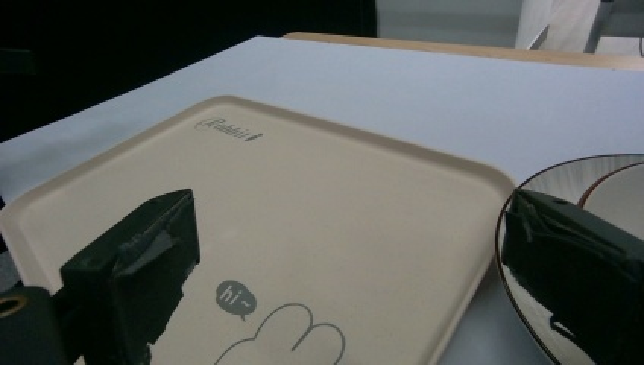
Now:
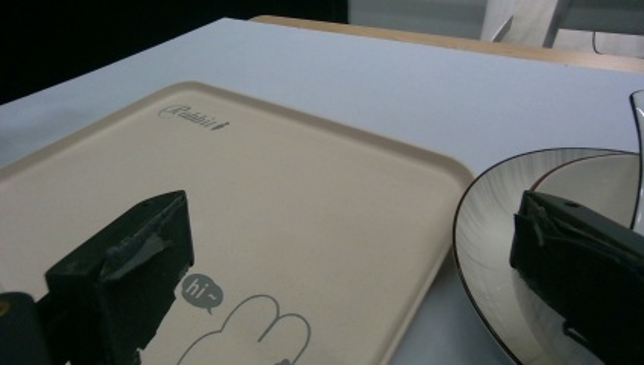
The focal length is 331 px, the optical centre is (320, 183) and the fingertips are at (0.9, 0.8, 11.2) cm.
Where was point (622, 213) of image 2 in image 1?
out of view
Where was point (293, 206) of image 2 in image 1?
[325, 215]
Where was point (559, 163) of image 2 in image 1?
[612, 169]
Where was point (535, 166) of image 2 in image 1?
[585, 173]
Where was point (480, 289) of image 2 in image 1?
[529, 304]
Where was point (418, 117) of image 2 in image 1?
[453, 126]
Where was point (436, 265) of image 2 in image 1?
[478, 277]
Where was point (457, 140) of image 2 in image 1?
[496, 149]
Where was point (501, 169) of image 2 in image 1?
[547, 177]
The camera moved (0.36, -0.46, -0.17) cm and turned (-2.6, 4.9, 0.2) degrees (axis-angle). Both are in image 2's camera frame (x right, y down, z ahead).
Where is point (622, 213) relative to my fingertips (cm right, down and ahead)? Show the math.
In image 1: out of view, so can't triangulate
Depth ~ 14.5 cm
Right of the camera ~ 13.4 cm
Down from the camera ~ 1.3 cm
Offset = (right, down, depth) - fingertips = (13.4, 1.3, 14.5) - (0.9, 0.8, 11.2) = (12.5, 0.5, 3.3) cm
If I closed now, would that point be between the fingertips? no
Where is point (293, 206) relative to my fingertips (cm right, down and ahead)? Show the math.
In image 1: (325, 215)
Lens distortion: small
With the camera's turn undone = (325, 215) rotated by (2.6, -4.9, -0.2) degrees = (297, 200)
Shift in y = 200 - 206 = -6 px, too small to triangulate
Depth ~ 24.5 cm
Right of the camera = (x - centre x) * depth / focal length = (293 - 320) * 24.5 / 331 = -2.0 cm
Down from the camera = (y - centre y) * depth / focal length = (206 - 183) * 24.5 / 331 = 1.7 cm
Offset = (right, down, depth) - fingertips = (-2.0, 1.7, 24.5) - (0.9, 0.8, 11.2) = (-2.9, 0.9, 13.3) cm
If I closed now, would that point be between the fingertips? no
